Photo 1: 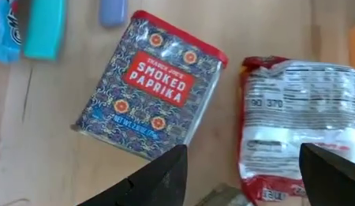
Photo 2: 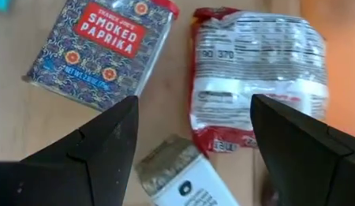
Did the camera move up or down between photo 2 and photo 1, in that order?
up

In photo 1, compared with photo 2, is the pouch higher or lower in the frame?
lower

